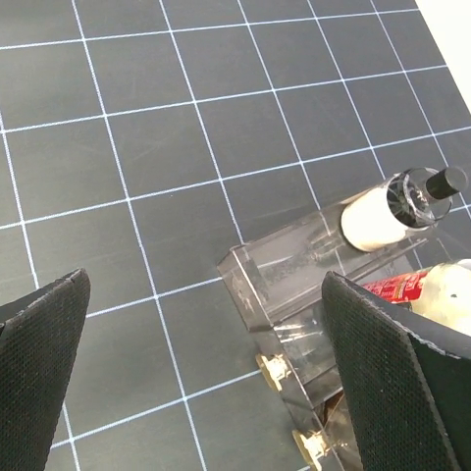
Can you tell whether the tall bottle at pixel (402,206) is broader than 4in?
no

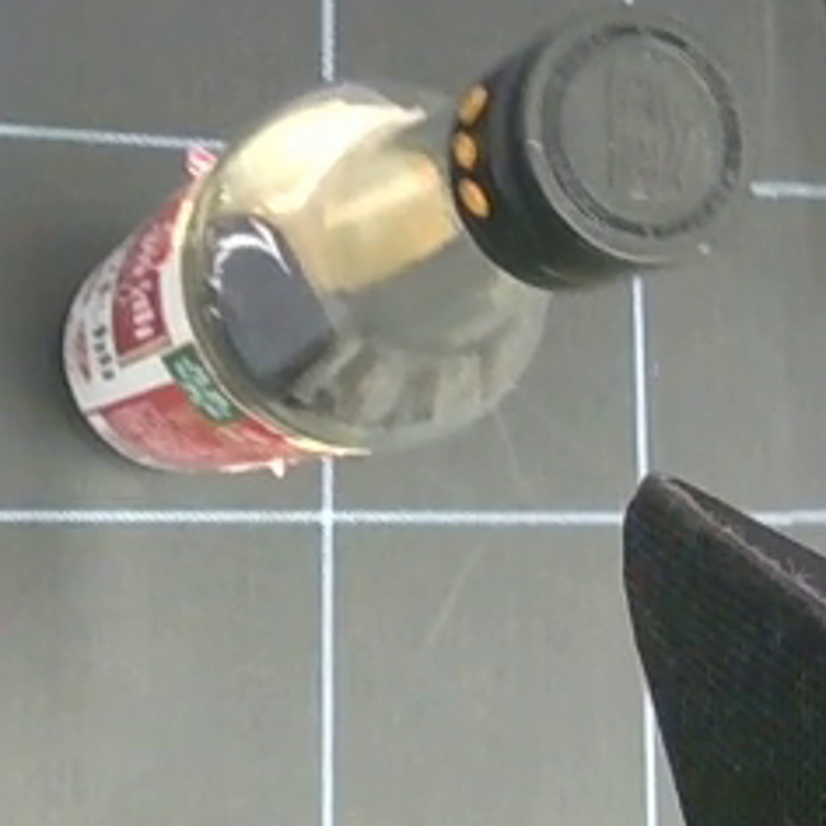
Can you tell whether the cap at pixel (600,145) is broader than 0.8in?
yes

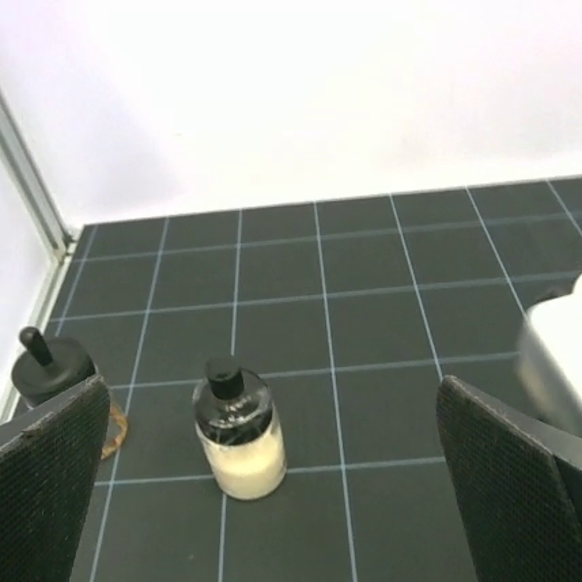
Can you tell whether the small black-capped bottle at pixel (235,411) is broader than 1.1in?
yes

